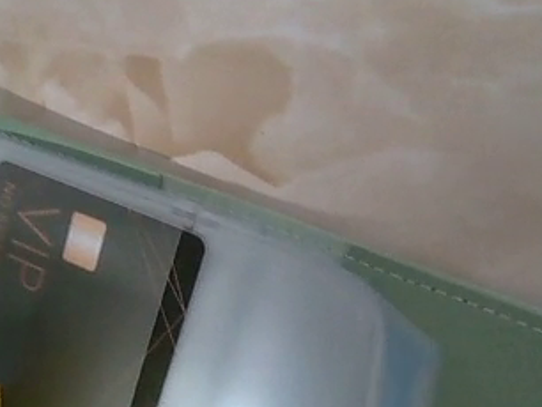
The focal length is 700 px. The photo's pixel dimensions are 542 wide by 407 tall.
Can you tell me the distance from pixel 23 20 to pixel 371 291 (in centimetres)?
10.4

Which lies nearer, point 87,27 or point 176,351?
point 176,351

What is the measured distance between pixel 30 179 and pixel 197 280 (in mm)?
44

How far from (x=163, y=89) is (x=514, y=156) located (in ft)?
0.243

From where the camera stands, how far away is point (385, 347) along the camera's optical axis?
0.132 metres

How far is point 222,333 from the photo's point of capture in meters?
0.140

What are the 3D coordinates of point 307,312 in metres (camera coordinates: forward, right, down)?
(0.136, 0.007, 0.021)

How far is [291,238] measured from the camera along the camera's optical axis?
0.465 ft

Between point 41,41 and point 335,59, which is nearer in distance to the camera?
point 335,59

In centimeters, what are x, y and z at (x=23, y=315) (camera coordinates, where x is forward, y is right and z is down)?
(15.2, -5.5, 2.5)

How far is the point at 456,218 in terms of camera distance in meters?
0.133

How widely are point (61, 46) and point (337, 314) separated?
90mm

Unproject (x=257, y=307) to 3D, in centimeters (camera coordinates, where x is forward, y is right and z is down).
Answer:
(13.8, -0.3, 2.1)

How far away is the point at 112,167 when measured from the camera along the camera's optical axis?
0.153 metres

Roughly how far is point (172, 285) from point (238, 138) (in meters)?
0.034

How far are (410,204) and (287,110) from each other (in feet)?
0.104

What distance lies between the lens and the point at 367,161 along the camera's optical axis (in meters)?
0.139

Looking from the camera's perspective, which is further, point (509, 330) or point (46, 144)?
point (46, 144)

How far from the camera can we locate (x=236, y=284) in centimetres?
13.9

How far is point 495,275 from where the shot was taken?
130 mm

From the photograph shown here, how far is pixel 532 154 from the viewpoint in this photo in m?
0.129
